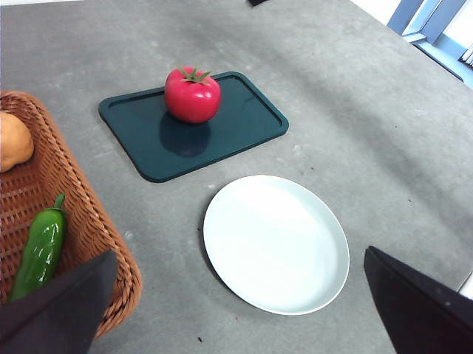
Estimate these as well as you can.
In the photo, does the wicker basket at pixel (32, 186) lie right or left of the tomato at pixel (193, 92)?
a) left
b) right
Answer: a)
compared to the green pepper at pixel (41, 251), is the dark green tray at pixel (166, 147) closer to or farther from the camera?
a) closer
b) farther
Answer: b)
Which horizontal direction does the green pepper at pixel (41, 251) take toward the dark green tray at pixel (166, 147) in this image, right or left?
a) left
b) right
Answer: b)
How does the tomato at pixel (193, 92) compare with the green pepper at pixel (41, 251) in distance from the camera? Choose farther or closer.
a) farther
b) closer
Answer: a)
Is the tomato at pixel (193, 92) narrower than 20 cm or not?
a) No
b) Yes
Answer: b)
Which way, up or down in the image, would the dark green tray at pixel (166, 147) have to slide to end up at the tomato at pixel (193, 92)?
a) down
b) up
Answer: b)
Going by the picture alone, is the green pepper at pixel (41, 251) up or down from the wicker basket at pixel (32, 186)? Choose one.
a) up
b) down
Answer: b)
